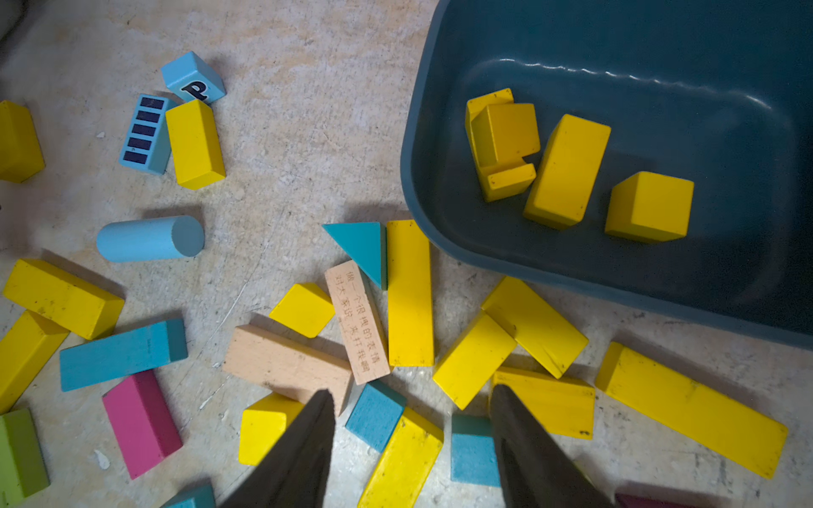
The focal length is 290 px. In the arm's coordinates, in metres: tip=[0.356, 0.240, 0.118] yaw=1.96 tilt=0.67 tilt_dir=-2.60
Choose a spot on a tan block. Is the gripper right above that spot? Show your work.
Tan block: at (359, 320)
Where the gripper would land: (426, 363)
Offset right in the image ≈ -0.045 m
Offset up in the image ≈ 0.025 m
Image right, in the arm's axes = (cos(yaw), sin(yaw)) = (cos(1.96), sin(1.96)) = (-0.379, 0.925)
Image up, in the arm's axes = (-sin(yaw), cos(yaw)) = (-0.925, -0.379)
Move = offset right · image right + offset up · image up = -0.045 · (-0.379, 0.925) + 0.025 · (-0.925, -0.379) = (-0.006, -0.051) m
New position = tip + move = (0.356, 0.240) + (-0.006, -0.051) = (0.350, 0.189) m
Distance to move = √((-0.006)² + (-0.051)²) = 0.051 m
Lined up (within 0.02 m)? 0.051 ≥ 0.02, so no
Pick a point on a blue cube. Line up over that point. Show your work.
Blue cube: at (193, 81)
Where the gripper would land: (426, 363)
Offset right in the image ≈ -0.177 m
Offset up in the image ≈ 0.190 m
Image right, in the arm's axes = (cos(yaw), sin(yaw)) = (cos(1.96), sin(1.96)) = (-0.379, 0.925)
Image up, in the arm's axes = (-sin(yaw), cos(yaw)) = (-0.925, -0.379)
Move = offset right · image right + offset up · image up = -0.177 · (-0.379, 0.925) + 0.190 · (-0.925, -0.379) = (-0.109, -0.236) m
New position = tip + move = (0.356, 0.240) + (-0.109, -0.236) = (0.247, 0.004) m
Distance to move = √((-0.109)² + (-0.236)²) = 0.260 m
Lined up to begin with (within 0.02 m)? 0.260 ≥ 0.02, so no
